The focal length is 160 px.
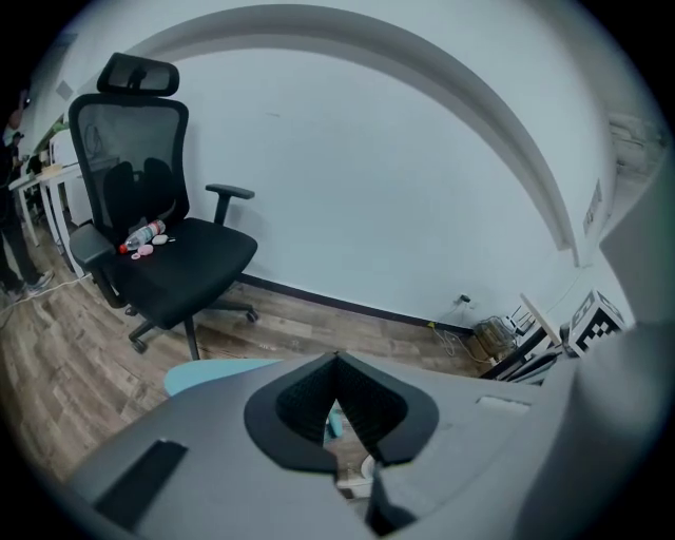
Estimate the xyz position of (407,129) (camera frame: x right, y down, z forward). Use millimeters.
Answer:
(315, -634, 538)

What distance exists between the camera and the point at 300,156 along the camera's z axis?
2.033 ft

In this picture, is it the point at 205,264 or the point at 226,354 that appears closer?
the point at 205,264

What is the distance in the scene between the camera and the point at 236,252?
0.569 metres

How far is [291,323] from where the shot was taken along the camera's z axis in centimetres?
90.0

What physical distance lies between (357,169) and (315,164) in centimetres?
18.9

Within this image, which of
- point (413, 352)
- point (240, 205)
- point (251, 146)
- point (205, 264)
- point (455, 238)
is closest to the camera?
point (205, 264)

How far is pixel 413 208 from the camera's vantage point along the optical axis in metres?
0.741

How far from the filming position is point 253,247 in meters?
0.639

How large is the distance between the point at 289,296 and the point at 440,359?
123.7 cm

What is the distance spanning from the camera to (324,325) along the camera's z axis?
0.969 metres

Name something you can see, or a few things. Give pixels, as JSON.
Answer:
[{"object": "black office chair", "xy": [158, 242]}]

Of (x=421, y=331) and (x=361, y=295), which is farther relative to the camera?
(x=421, y=331)

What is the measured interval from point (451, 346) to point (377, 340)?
801 millimetres

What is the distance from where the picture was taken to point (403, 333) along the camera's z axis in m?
1.123

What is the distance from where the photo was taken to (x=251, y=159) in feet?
2.014

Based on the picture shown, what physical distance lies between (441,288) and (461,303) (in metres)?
0.332

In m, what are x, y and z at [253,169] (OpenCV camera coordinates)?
(-0.403, -0.489, 0.640)
